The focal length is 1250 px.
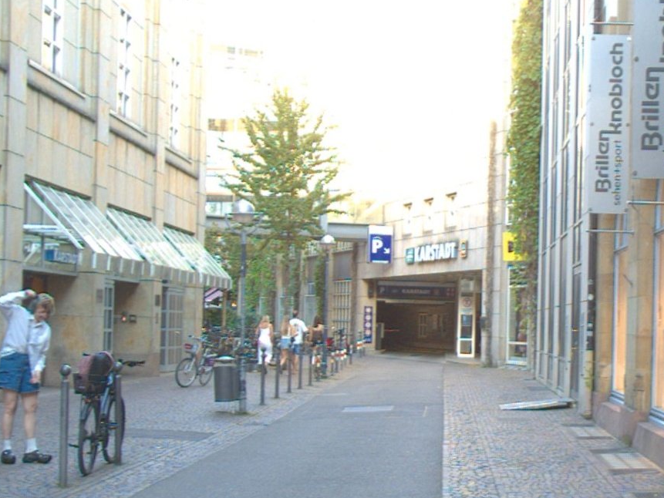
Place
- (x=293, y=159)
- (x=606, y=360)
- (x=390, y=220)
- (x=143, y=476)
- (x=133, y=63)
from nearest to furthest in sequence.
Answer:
(x=143, y=476)
(x=606, y=360)
(x=133, y=63)
(x=293, y=159)
(x=390, y=220)

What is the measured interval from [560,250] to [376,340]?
31.3 metres

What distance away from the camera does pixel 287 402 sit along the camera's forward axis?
25.0m

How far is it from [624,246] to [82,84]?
13.2 metres

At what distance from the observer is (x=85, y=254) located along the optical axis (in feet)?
75.2

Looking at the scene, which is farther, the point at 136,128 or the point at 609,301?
the point at 136,128

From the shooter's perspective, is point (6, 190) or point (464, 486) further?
point (6, 190)

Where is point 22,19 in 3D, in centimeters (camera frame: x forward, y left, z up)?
(2272, 536, 381)

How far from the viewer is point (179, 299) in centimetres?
3666

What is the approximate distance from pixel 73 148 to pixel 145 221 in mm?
5976

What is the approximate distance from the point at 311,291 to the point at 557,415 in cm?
4666

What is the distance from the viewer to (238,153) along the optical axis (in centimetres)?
4131

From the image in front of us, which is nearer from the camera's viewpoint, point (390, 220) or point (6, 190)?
point (6, 190)

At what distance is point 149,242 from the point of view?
97.6 ft

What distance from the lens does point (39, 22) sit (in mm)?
24451

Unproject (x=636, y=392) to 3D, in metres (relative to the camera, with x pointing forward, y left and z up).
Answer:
(15.24, -3.81, -1.70)

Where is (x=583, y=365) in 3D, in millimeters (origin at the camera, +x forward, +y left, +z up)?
(20315, -4158, -1831)

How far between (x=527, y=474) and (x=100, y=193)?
55.9ft

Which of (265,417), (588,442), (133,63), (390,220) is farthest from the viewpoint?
(390,220)

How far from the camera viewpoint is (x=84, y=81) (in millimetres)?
27096

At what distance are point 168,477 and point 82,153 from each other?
583 inches

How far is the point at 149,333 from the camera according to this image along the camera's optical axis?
107 ft

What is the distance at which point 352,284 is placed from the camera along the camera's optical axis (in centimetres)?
5952
